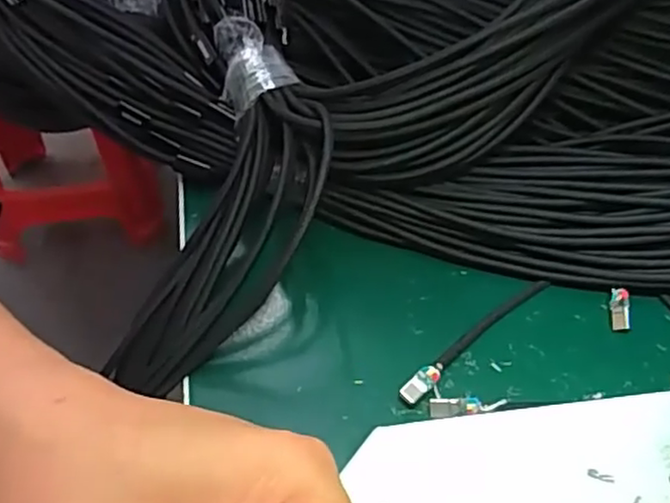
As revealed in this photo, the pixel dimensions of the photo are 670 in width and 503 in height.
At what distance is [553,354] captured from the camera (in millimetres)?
299

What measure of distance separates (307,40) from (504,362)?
8.56 inches

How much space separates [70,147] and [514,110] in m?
1.48

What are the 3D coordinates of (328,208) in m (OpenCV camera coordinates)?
(-0.003, -0.022, 0.341)

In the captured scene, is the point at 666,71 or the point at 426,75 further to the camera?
the point at 666,71

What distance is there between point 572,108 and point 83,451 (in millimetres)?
313

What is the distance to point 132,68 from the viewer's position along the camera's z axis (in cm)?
35.0

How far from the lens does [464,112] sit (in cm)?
29.9

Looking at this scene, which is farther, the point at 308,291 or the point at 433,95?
the point at 308,291

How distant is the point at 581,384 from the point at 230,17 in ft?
0.76

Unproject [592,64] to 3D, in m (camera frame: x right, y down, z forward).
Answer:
(0.134, -0.097, 0.352)

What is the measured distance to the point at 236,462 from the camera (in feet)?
0.50

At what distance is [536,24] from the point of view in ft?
0.94

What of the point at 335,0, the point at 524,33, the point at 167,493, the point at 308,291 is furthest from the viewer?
the point at 335,0

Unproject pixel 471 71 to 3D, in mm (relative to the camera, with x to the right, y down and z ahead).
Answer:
(59, -77, 290)

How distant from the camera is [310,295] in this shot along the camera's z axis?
324 millimetres

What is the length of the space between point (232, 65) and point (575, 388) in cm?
21.9

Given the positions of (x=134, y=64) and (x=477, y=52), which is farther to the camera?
(x=134, y=64)

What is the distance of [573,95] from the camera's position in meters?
0.36

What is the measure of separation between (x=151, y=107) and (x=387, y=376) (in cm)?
18.5

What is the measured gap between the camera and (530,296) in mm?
320

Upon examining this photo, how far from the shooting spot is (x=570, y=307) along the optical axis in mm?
318

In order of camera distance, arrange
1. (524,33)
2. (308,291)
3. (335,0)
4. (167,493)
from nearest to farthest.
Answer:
(167,493)
(524,33)
(308,291)
(335,0)
